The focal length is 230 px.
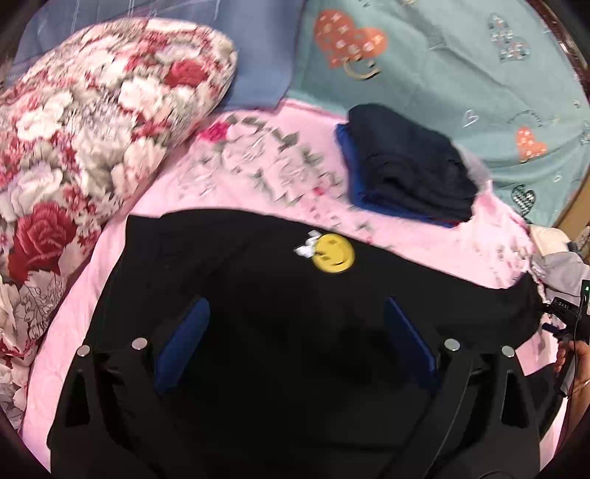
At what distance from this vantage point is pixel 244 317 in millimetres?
158

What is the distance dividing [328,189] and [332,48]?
33.3cm

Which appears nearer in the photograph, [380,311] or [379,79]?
[380,311]

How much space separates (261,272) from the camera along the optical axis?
7.33 inches

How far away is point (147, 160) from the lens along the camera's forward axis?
0.210 metres

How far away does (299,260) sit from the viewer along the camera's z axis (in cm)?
21.0

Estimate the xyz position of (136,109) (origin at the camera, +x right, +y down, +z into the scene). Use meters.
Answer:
(-0.178, -0.141, 0.180)

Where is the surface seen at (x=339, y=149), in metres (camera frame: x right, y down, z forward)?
(0.075, -0.145, 0.359)

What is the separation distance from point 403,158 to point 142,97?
0.317 meters

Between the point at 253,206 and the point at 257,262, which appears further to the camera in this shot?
the point at 253,206

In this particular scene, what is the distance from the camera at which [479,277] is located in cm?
27.5

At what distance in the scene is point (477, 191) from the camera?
0.258 m

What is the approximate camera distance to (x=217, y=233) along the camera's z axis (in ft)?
0.658

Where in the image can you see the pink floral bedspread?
[266, 166]

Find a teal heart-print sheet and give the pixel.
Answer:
(461, 63)

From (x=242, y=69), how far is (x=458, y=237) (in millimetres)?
501

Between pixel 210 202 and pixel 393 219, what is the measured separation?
0.242 m

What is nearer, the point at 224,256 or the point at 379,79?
the point at 224,256

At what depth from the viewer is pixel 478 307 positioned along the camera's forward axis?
22.1 cm

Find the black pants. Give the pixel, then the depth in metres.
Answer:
(258, 295), 0.170 metres
